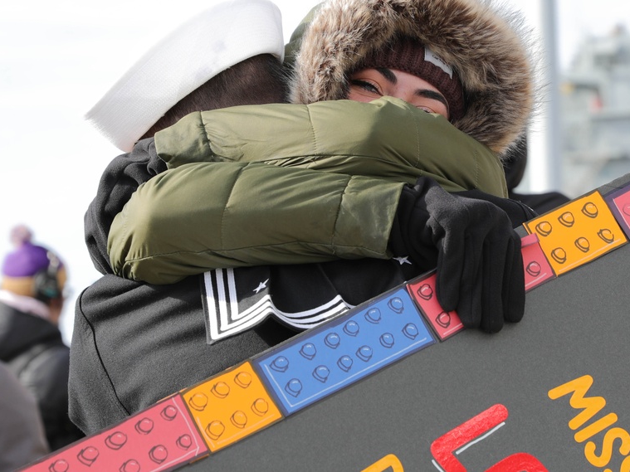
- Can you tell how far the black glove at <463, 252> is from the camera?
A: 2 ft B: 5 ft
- B
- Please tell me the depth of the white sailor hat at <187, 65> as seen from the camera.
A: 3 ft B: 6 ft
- B
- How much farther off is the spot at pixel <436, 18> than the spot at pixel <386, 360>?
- 1 ft
